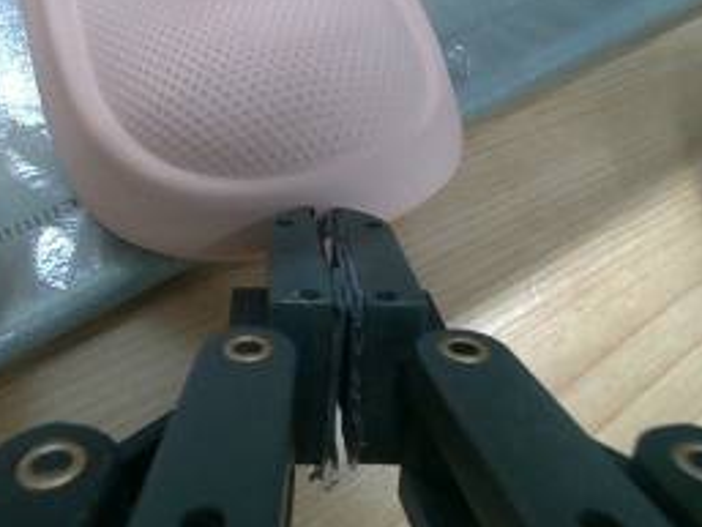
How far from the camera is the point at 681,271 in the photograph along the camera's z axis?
158 millimetres

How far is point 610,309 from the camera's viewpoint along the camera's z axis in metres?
0.149

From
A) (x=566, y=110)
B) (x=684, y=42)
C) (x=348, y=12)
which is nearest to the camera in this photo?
(x=348, y=12)

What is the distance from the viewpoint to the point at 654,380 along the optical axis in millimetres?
142

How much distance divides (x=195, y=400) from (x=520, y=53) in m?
0.156

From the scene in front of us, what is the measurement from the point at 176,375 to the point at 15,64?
10.0 cm

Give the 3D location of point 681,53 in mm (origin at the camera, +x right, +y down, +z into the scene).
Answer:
(104, -67, 200)

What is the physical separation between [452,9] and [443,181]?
9.4 centimetres

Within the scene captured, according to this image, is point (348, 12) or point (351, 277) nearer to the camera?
point (351, 277)

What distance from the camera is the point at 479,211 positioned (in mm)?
156

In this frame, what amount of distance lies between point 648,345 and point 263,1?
4.62 inches

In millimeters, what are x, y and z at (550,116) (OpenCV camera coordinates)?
(56, -42, 177)

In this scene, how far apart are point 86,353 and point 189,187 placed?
4.4 centimetres

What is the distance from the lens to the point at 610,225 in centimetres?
16.1

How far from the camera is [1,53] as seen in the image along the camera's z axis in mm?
153

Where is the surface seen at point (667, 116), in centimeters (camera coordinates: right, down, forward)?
(9.2, -4.3, 18.5)

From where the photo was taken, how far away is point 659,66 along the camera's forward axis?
0.195m

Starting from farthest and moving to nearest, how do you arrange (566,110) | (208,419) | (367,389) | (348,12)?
(566,110)
(348,12)
(367,389)
(208,419)

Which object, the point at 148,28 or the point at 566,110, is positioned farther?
the point at 566,110

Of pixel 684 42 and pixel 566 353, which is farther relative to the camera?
pixel 684 42

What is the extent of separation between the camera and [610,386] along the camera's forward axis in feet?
0.456

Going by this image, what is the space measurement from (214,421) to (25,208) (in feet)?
0.328

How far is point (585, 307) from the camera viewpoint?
14.8 centimetres
